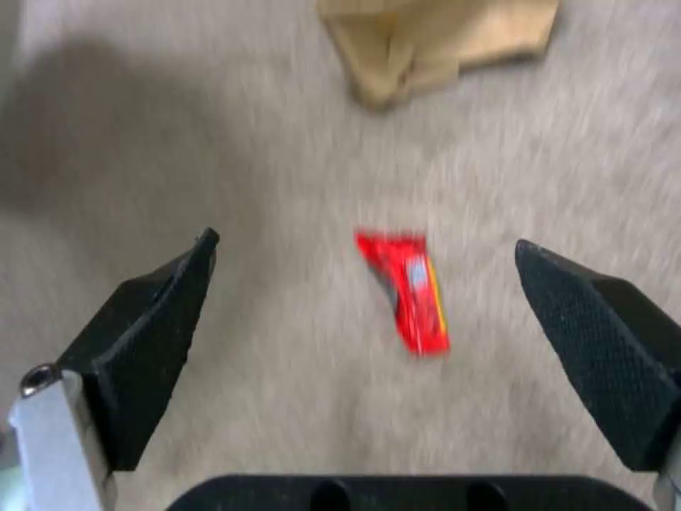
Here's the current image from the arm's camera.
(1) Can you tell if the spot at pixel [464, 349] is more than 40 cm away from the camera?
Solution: no
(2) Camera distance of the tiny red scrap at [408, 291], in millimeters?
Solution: approx. 243 mm
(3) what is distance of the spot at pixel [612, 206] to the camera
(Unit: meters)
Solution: approx. 0.247 m
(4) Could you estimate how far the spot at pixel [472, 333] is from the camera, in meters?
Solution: approx. 0.241 m
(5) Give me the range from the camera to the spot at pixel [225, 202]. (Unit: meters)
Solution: approx. 0.289 m
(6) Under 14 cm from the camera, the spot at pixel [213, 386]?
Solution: no
